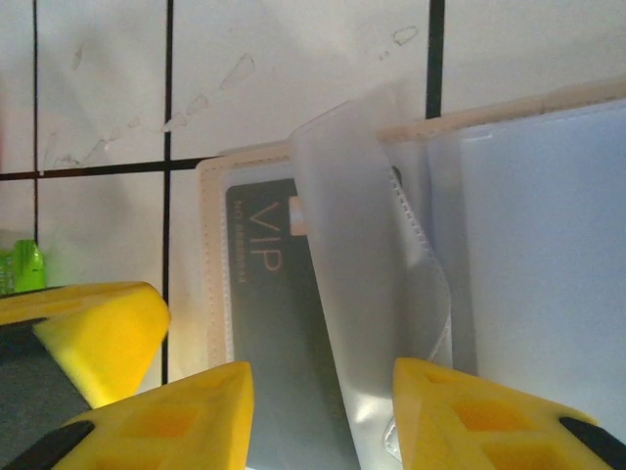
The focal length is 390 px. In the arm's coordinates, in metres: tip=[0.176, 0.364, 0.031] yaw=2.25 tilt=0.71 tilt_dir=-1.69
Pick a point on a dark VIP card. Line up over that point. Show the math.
Dark VIP card: pixel (300, 431)
Where the gripper would land: (335, 373)
Gap right in the image ≈ -0.015 m
Gap up in the image ≈ -0.021 m
Image right, in the arm's axes = (cos(yaw), sin(yaw)) = (cos(2.25), sin(2.25)) = (-0.628, 0.778)
Image up, in the arm's axes = (-sin(yaw), cos(yaw)) = (-0.778, -0.628)
Move = gap right × image right + gap up × image up = -0.015 × (-0.628, 0.778) + (-0.021) × (-0.778, -0.628) = (0.026, 0.002) m
Target = tip + move = (0.176, 0.364) + (0.026, 0.002) = (0.202, 0.366) m
Length of the move = √(0.026² + 0.002²) = 0.026 m
Lined up before the move (within 0.02 m)? 0.026 ≥ 0.02, so no
